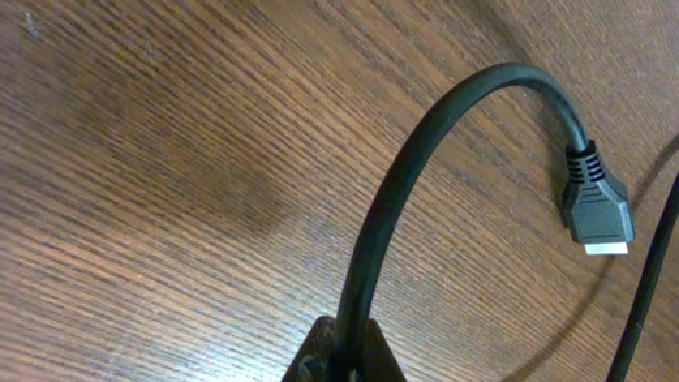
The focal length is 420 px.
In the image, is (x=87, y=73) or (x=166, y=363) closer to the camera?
(x=87, y=73)

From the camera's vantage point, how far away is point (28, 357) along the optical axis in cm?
9.6

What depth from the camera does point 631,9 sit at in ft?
0.495

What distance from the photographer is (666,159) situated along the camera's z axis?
0.593ft

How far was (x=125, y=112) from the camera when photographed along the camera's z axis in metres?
0.093

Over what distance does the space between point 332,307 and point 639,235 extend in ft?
0.494

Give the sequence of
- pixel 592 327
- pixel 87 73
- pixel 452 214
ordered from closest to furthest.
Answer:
1. pixel 87 73
2. pixel 452 214
3. pixel 592 327

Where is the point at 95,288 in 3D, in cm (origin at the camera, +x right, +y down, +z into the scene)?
(-5.6, 2.2, 9.8)

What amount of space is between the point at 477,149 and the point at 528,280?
0.061m

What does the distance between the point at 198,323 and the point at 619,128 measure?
16.7cm

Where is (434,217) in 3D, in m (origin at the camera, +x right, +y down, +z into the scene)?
(0.030, 0.008, 0.134)

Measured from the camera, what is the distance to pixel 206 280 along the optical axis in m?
0.108

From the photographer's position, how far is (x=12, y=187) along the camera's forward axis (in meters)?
0.087

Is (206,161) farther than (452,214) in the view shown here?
No

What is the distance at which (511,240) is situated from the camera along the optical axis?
5.95 inches

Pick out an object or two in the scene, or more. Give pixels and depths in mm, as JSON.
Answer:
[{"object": "black plug", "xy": [600, 207], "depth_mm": 151}]

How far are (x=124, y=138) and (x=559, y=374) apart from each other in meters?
0.193

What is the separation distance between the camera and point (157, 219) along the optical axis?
3.95 inches
